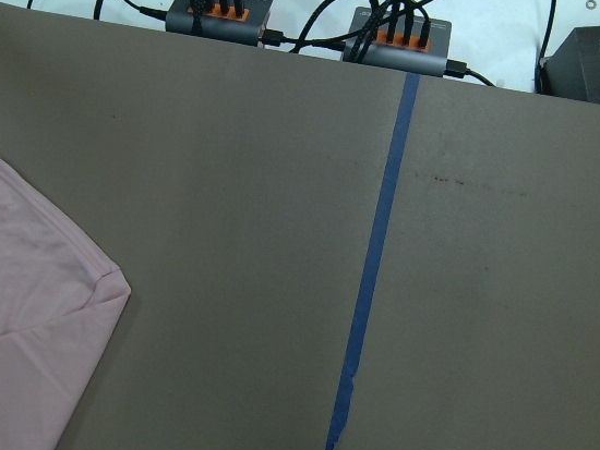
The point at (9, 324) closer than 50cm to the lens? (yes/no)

Yes

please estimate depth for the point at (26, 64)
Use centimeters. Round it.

40cm

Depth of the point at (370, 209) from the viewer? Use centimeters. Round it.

36cm

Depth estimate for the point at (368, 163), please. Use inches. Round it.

14in

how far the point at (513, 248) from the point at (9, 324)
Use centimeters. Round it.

36cm

